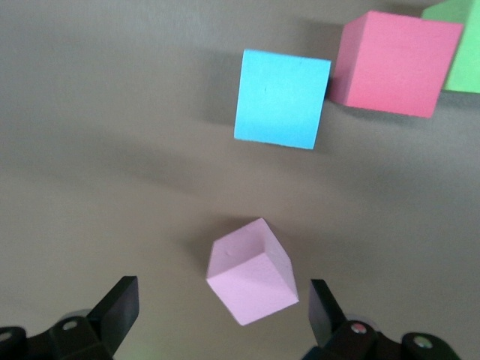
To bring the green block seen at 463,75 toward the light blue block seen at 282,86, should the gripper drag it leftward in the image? Yes
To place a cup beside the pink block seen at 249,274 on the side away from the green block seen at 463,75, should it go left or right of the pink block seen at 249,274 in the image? Left
